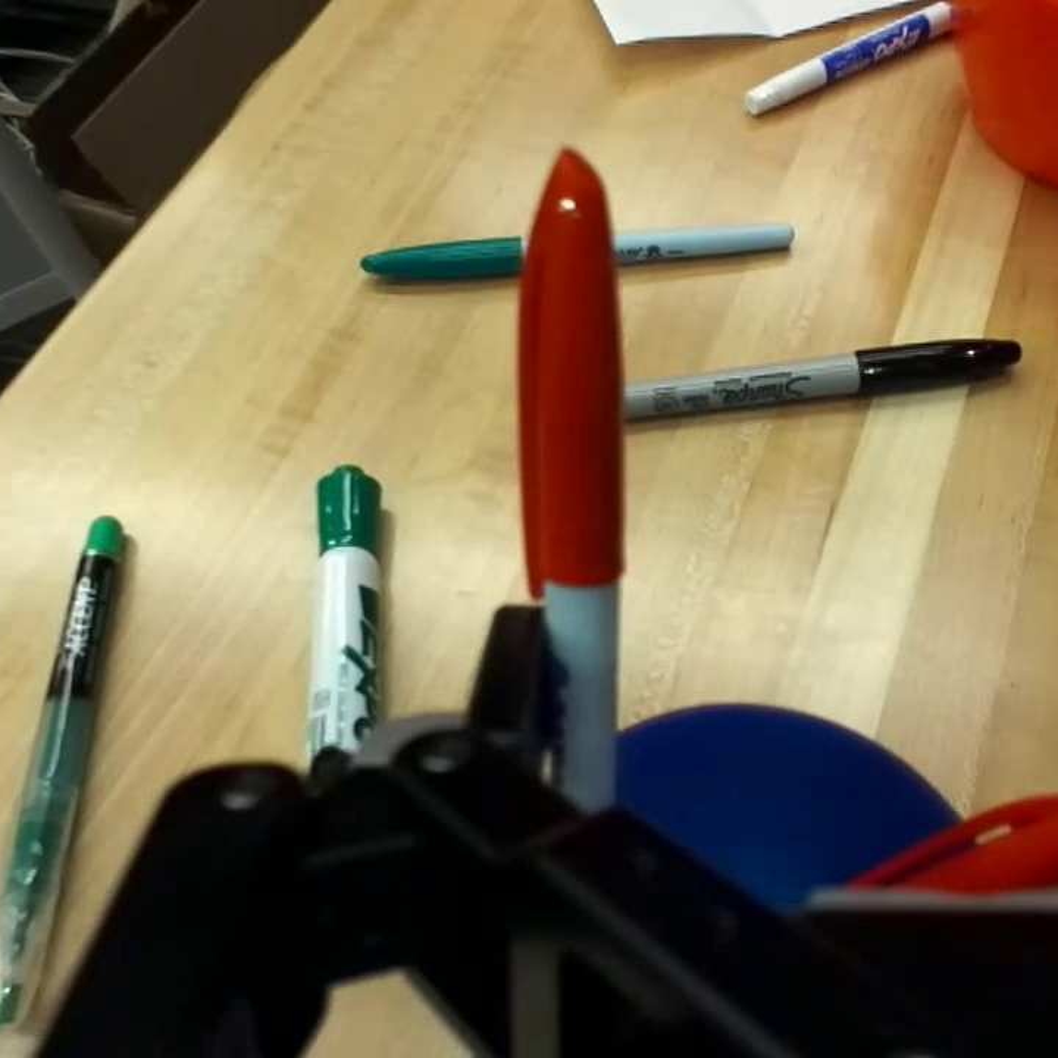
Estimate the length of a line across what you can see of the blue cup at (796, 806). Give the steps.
Physical size: about 4.2 cm
Edges: (663, 715), (879, 863)
Apparent size = sqrt((879 - 663)^2 + (863 - 715)^2) = 262 px
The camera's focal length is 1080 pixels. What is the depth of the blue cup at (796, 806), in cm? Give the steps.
Distance from the camera = focal length * physical size / apparent size = 1080 * 4.2 / 262 = 17.3 cm
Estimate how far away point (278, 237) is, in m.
0.37
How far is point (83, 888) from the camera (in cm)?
26.2
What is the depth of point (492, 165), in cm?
39.0
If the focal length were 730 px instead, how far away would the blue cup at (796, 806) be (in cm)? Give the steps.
Distance from the camera = focal length * physical size / apparent size = 730 * 4.2 / 262 = 11.7 cm
